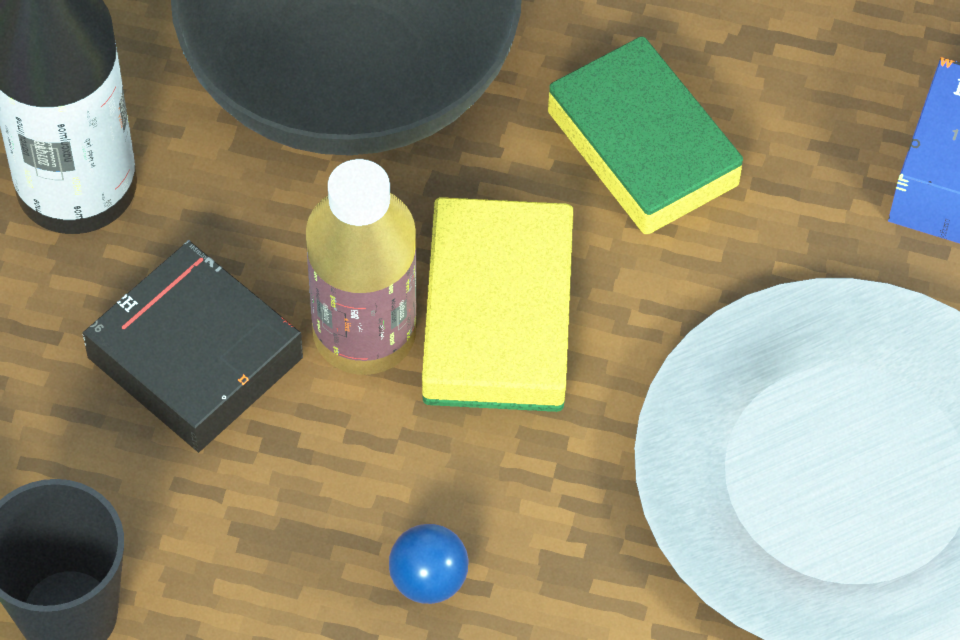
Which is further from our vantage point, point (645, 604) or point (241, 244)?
point (241, 244)

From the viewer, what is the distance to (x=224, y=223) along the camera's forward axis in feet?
5.17

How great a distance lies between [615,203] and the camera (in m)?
1.58

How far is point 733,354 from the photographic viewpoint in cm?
152.5

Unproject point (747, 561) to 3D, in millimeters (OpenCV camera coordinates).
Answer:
(135, 122, 1468)

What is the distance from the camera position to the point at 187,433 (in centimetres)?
149.4

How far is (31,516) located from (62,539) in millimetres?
28

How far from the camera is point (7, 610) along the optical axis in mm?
1400

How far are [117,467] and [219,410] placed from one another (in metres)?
0.06

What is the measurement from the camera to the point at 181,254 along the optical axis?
1.53 meters

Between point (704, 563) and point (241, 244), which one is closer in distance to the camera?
point (704, 563)

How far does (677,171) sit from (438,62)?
0.15 meters

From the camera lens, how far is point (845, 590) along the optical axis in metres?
1.46

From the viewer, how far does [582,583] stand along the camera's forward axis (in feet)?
4.82

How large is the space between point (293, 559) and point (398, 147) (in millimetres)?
233

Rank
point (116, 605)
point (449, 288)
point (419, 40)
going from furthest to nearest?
1. point (419, 40)
2. point (449, 288)
3. point (116, 605)

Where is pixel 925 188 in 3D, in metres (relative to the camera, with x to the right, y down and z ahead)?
(0.236, -0.070, 1.542)
